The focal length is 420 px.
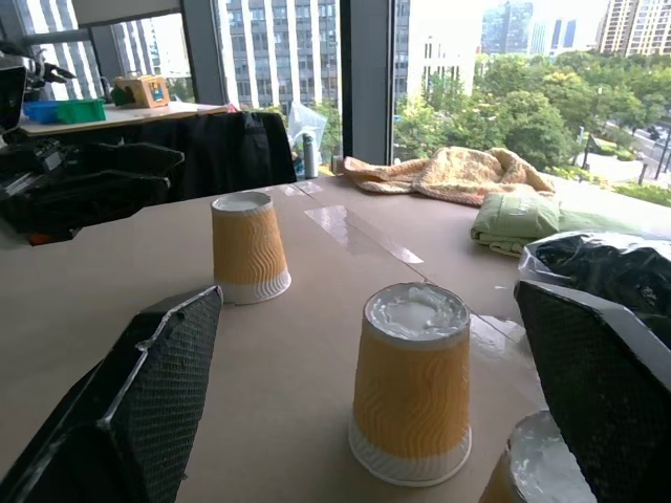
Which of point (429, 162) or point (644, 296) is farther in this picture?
point (429, 162)

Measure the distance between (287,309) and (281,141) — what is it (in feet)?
2.28

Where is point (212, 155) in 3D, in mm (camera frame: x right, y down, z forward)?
(-274, -220, 954)

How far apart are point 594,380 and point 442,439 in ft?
0.49

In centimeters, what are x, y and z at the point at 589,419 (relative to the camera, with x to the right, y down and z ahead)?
(4.6, 3.0, 7.4)

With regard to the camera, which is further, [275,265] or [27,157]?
[275,265]

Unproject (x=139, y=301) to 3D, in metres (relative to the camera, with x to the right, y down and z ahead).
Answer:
(-0.180, 0.048, 0.388)

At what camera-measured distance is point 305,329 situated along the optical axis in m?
0.33

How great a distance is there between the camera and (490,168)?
67.6 cm

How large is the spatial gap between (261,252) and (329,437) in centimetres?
17.3

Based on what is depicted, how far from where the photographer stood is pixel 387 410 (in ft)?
0.68

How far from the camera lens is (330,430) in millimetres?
240

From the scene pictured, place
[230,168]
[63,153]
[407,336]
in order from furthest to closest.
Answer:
[230,168], [63,153], [407,336]

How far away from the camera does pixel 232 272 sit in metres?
0.36

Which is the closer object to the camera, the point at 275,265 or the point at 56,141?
the point at 56,141

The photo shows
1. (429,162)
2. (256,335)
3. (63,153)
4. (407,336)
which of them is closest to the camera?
(407,336)

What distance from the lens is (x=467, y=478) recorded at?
0.20 m

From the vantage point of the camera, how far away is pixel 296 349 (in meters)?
0.31

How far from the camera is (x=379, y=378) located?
0.21 metres

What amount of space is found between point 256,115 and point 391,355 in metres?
0.87

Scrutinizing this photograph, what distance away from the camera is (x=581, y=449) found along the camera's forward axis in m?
0.08

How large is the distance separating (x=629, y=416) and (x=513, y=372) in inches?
8.75

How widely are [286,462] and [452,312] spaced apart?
0.398ft
